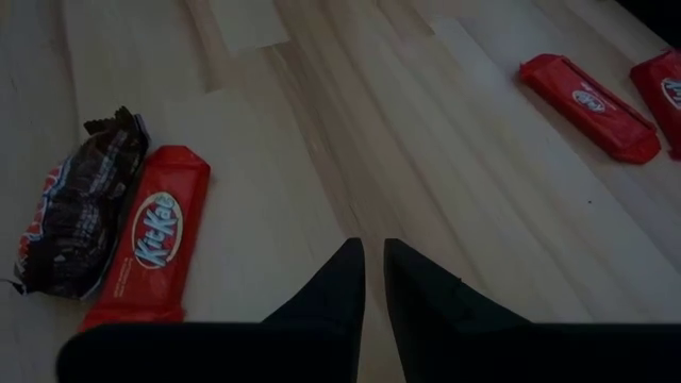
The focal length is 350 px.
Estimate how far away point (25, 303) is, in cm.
14.9
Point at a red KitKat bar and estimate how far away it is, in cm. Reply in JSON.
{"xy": [655, 75], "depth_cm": 21.9}
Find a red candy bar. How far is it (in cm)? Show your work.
Pixel: (618, 129)
Opposite edges: (530, 61), (653, 157)
Size in the image = sqrt((653 - 530)^2 + (157 - 61)^2) = 156 px
Actual size ≈ 9.0 cm
Distance = focal length * actual size / size in the image = 350 * 9.0 / 156 = 20.2 cm
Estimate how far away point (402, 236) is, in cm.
17.1
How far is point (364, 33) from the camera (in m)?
0.24
